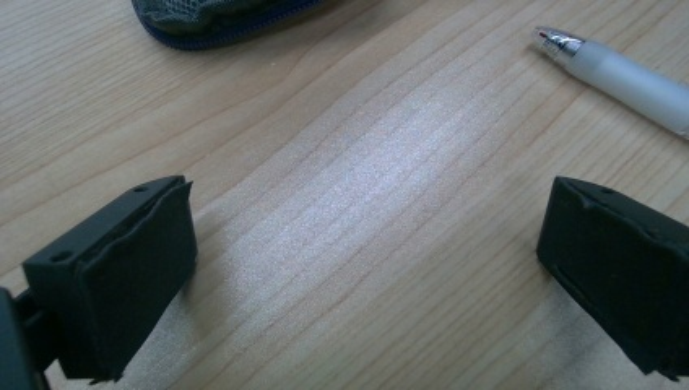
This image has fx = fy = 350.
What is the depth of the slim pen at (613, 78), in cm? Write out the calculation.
Physical span ≈ 1.2 cm
Endpoints: (607, 92), (624, 58)
Apparent span = sqrt((624 - 607)^2 + (92 - 58)^2) = 38 px
Depth = focal length * physical span / apparent span = 350 * 1.2 / 38 = 11.1 cm
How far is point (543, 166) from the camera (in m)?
0.108
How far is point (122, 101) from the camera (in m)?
0.115
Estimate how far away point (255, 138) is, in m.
0.110
